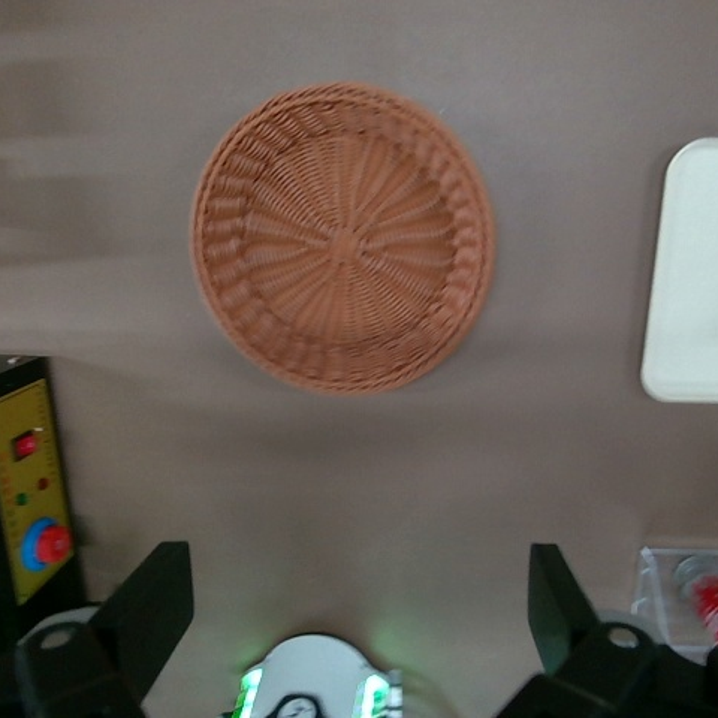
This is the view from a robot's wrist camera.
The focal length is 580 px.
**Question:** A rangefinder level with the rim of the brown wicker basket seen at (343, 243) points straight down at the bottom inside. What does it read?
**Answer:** Approx. 4.8 centimetres

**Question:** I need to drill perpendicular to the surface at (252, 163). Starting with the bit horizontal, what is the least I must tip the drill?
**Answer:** Approx. 37 degrees

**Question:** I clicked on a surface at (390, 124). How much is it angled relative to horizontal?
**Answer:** Approx. 62 degrees

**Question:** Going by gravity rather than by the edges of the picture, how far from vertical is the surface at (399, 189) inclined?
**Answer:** Approx. 87 degrees

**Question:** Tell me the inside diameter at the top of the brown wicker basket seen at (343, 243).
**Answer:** Approx. 27.6 centimetres

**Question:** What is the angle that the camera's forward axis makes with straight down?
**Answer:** Approx. 17 degrees

